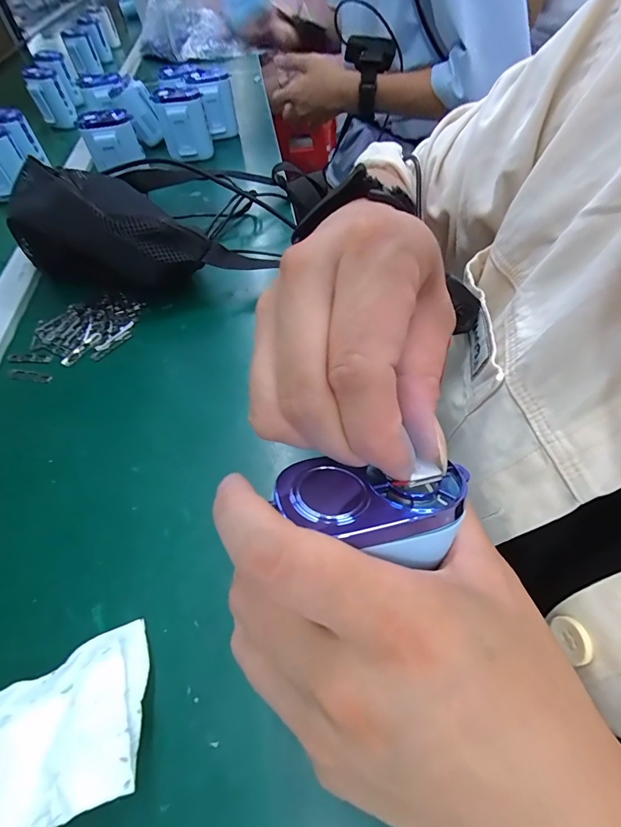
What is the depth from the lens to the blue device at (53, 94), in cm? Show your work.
Opposite edges: (31, 66), (68, 130)
Actual size parallel to the image plane ≈ 14.0 cm
Size in the image = sqrt((68 - 31)^2 + (130 - 66)^2) = 74 px
Focal length ≈ 390 px
Depth = focal length * actual size / size in the image = 390 * 14.0 / 74 = 73.8 cm
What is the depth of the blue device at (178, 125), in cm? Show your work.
Opposite edges: (173, 88), (192, 161)
Actual size parallel to the image plane ≈ 11.2 cm
Size in the image = sqrt((192 - 173)^2 + (161 - 88)^2) = 75 px
Depth = focal length * actual size / size in the image = 390 * 11.2 / 75 = 58.2 cm
